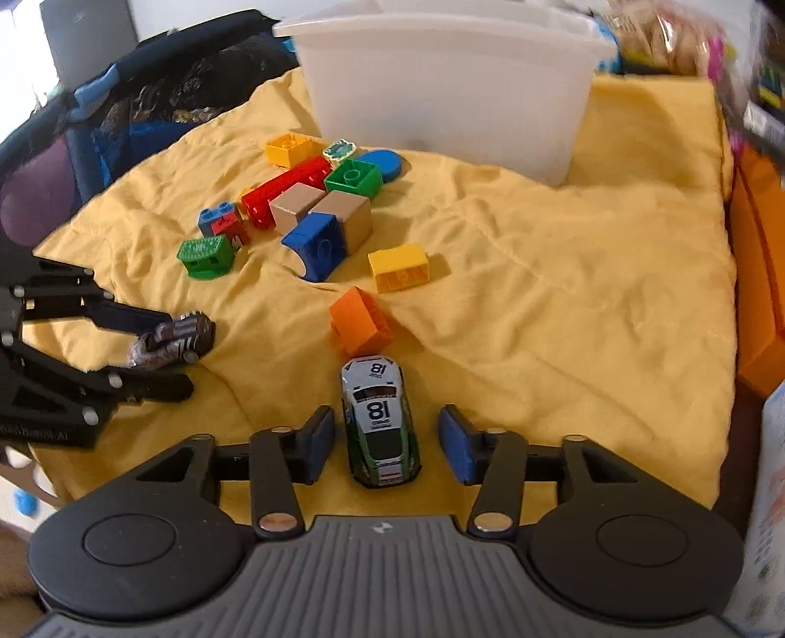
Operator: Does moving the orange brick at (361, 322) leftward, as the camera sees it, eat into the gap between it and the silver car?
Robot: yes
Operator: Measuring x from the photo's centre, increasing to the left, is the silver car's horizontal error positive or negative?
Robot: positive
